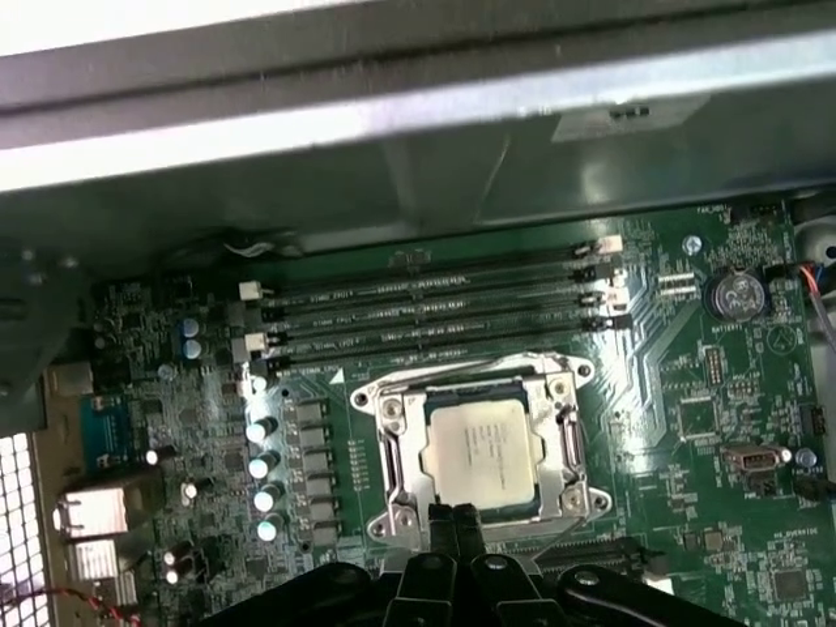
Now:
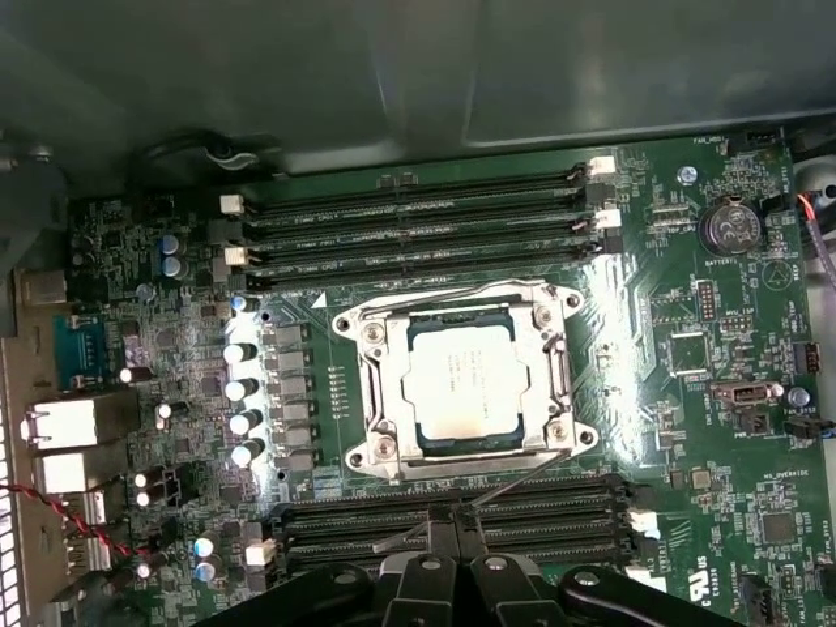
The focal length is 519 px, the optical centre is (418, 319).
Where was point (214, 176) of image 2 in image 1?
[232, 260]
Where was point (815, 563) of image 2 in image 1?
[827, 619]
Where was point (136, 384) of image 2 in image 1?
[161, 462]
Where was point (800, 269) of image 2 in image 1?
[803, 332]
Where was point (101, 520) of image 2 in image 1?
[132, 600]
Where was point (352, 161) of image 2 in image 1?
[365, 240]
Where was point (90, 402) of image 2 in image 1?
[120, 490]
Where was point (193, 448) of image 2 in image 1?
[219, 522]
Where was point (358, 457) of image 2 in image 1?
[379, 527]
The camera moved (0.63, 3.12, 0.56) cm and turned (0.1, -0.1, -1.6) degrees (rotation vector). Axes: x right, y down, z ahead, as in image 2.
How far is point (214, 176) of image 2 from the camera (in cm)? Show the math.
Same point in image 1: (232, 260)
Lens distortion: small
Without the rotation = (232, 260) rotated by (-0.1, 0.1, 1.6) degrees = (235, 256)
Shift in y = 256 - 176 = 80 px
Pixels from centre = 256 - 319 = -63 px
Depth = (focal length · move down - pixels from centre · move ahead) / shift = (519 · 3.12 - (-63) · 0.56) / 80 = (1619.28 - (-35.28)) / 80 = 1654.56 / 80 = 20.7 cm
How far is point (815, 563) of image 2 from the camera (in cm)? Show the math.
Same point in image 1: (827, 619)
Lens distortion: small
Without the rotation = (827, 619) rotated by (-0.1, 0.1, 1.6) degrees = (820, 632)
Shift in y = 632 - 563 = 69 px
Pixels from centre = 632 - 319 = 313 px
Depth = (focal length · move down - pixels from centre · move ahead) / shift = (519 · 3.12 - 313 · 0.56) / 69 = (1619.28 - 175.28) / 69 = 1444 / 69 = 20.9 cm
